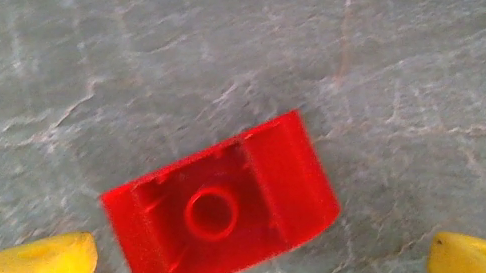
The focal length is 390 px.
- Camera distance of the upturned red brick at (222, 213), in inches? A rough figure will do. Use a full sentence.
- Measured from the camera, the upturned red brick at (222, 213) is 4 in away.
